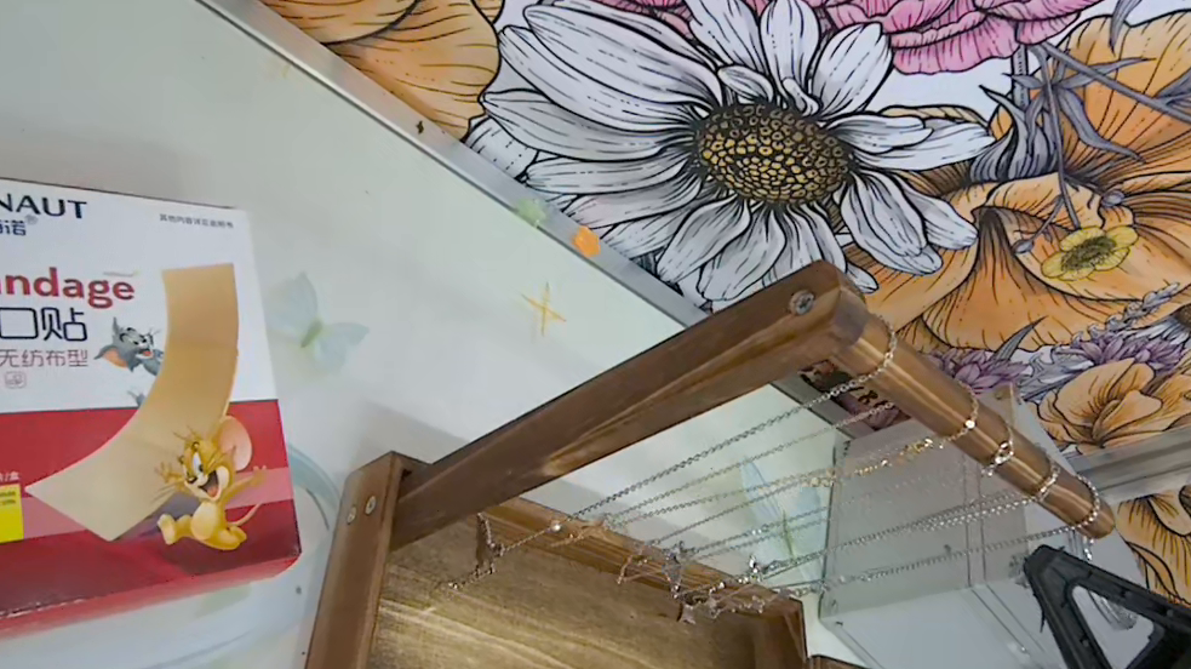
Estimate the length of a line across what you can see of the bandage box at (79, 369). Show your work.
Real span ~ 13.3 cm
Edges: (70, 188), (93, 615)
Span in pixels = sqrt((93 - 70)**2 + (615 - 188)**2) = 428 px
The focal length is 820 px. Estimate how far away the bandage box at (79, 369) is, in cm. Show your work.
Distance from the camera = focal length * real span / span in pixels = 820 * 13.3 / 428 = 25.5 cm
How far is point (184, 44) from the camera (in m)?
0.382
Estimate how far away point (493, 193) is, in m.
0.518
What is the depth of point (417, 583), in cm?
37.1
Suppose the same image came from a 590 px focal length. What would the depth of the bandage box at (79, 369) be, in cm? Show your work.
Distance from the camera = focal length * real span / span in pixels = 590 * 13.3 / 428 = 18.3 cm
